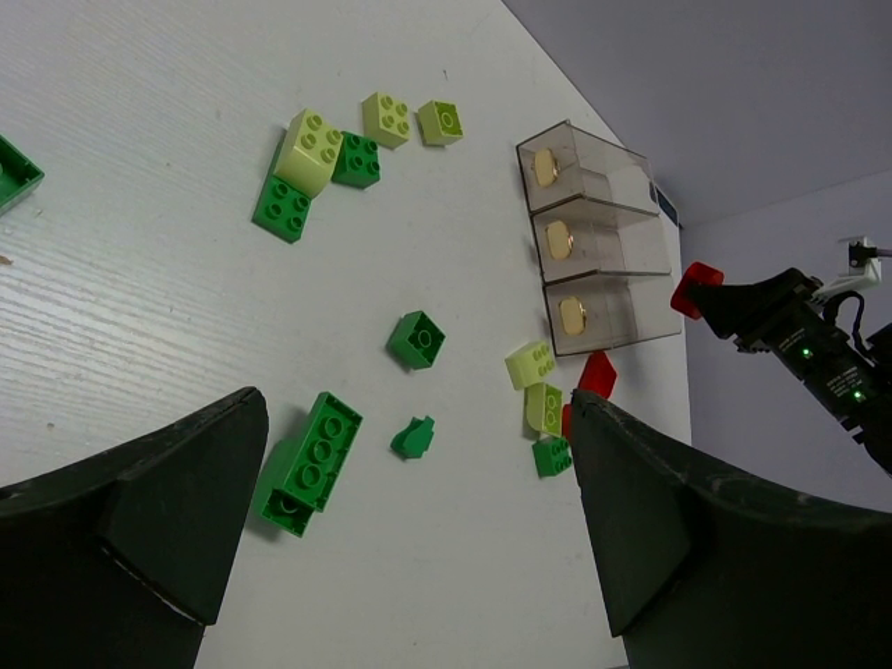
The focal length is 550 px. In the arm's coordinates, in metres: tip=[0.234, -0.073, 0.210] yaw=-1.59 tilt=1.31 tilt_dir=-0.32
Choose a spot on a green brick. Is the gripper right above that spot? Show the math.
Green brick: pixel (416, 340)
Where the gripper would land: (137, 447)
Error right in the picture ~ 0.173 m
Error up in the picture ~ 0.091 m
Picture right, in the arm's axes = (cos(yaw), sin(yaw)) = (cos(-1.59), sin(-1.59)) = (-0.019, -1.000)
Picture up, in the arm's axes = (-sin(yaw), cos(yaw)) = (1.000, -0.019)
Move = error right * picture right + error up * picture up = 0.173 * (-0.019, -1.000) + 0.091 * (1.000, -0.019) = (0.088, -0.175) m
Goal = tip + move = (0.234, -0.073) + (0.088, -0.175) = (0.322, -0.248) m
Distance to move = sqrt(0.088**2 + (-0.175)**2) = 0.196 m
Lined up (within 0.02 m)? 0.196 >= 0.02, so no
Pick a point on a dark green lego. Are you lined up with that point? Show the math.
Dark green lego: pixel (549, 452)
Where the gripper would land: (137, 447)
Error right in the picture ~ 0.356 m
Error up in the picture ~ 0.022 m
Picture right, in the arm's axes = (cos(yaw), sin(yaw)) = (cos(-1.59), sin(-1.59)) = (-0.019, -1.000)
Picture up, in the arm's axes = (-sin(yaw), cos(yaw)) = (1.000, -0.019)
Move = error right * picture right + error up * picture up = 0.356 * (-0.019, -1.000) + 0.022 * (1.000, -0.019) = (0.015, -0.356) m
Goal = tip + move = (0.234, -0.073) + (0.015, -0.356) = (0.249, -0.429) m
Distance to move = sqrt(0.015**2 + (-0.356)**2) = 0.356 m
Lined up (within 0.02 m)? 0.356 >= 0.02, so no
